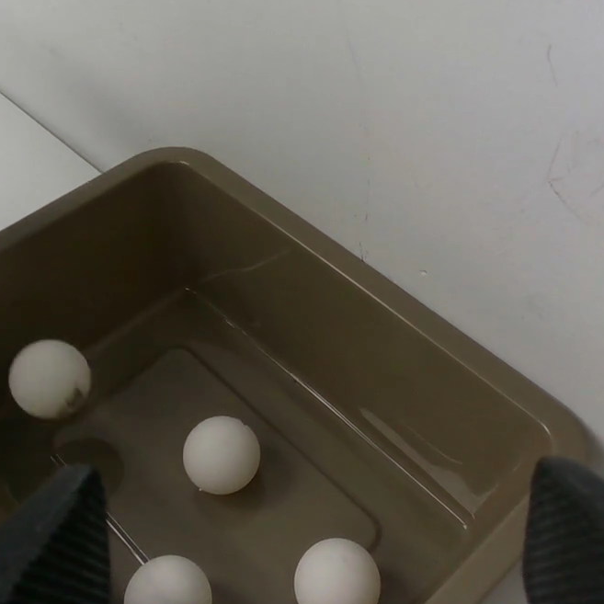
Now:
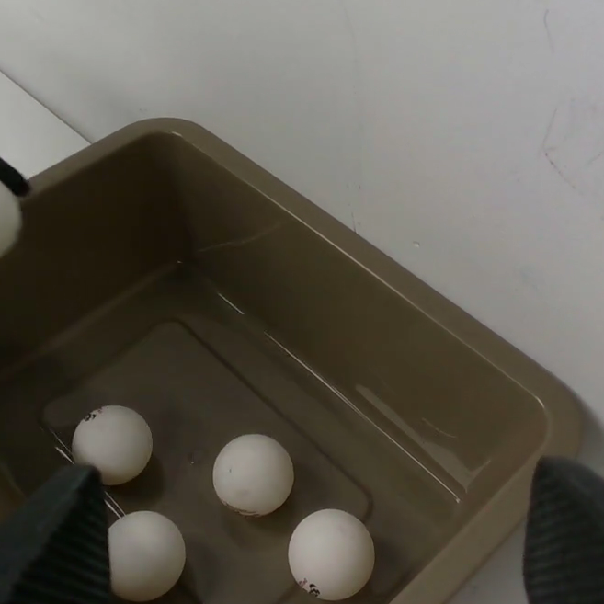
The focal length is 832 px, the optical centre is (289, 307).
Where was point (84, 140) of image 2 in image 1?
[94, 169]
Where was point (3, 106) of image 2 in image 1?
[12, 135]
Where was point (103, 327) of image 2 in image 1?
[111, 355]
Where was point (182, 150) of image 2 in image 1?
[190, 179]
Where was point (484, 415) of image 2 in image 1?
[491, 442]
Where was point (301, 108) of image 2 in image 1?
[307, 138]
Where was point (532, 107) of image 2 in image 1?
[536, 139]
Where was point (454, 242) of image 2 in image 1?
[460, 270]
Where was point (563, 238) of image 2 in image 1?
[568, 267]
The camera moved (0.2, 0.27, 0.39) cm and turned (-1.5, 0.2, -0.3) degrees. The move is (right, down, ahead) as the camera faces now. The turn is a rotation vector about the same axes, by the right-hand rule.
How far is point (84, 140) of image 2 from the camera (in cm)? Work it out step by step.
Match in image 1: (94, 169)
Lens distortion: small
Corrected for the turn = (94, 169) rotated by (1.5, -0.2, 0.3) degrees = (91, 145)
Parallax in x = 91 - 84 = 7 px, too small to triangulate
Depth ≈ 60.3 cm
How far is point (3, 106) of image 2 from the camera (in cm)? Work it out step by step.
Match in image 1: (12, 135)
Lens distortion: small
Corrected for the turn = (12, 135) rotated by (1.5, -0.2, 0.3) degrees = (8, 110)
Parallax in x = 8 - 3 = 5 px, too small to triangulate
Depth ≈ 63.1 cm
